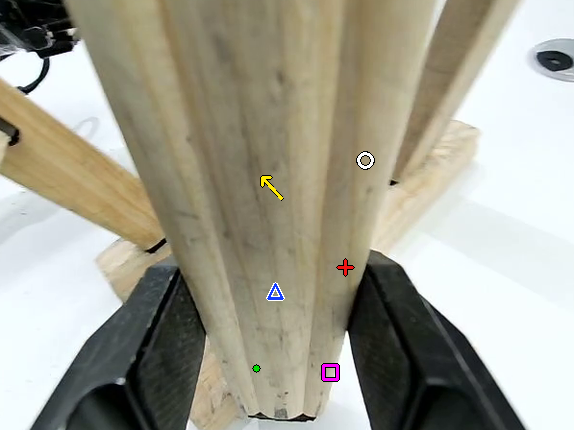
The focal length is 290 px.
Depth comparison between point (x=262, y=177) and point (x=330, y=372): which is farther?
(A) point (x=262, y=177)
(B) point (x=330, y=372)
(B) point (x=330, y=372)
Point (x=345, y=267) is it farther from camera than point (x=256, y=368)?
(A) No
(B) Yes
(A) No
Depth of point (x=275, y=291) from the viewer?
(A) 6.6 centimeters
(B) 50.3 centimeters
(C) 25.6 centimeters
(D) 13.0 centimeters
(A) 6.6 centimeters
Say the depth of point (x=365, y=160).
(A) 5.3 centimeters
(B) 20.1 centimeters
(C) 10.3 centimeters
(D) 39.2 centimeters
(A) 5.3 centimeters
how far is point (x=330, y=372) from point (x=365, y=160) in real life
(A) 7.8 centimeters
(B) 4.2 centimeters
(A) 7.8 centimeters
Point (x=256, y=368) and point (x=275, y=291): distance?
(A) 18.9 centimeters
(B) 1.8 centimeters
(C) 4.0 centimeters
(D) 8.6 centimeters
(C) 4.0 centimeters
